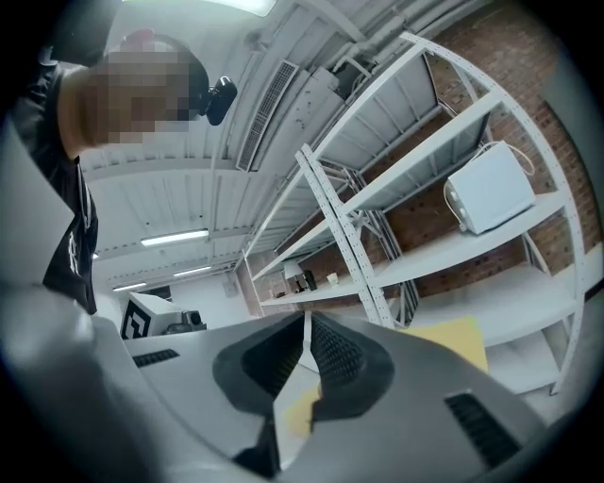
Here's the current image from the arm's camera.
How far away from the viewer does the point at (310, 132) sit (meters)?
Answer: 1.393 m
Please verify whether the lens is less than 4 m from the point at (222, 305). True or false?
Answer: false
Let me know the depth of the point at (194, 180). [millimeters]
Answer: 1669 mm
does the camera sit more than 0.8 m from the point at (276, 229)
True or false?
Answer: true
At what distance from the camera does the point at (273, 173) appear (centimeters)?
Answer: 183.1 cm
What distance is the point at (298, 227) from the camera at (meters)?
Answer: 2.104 m
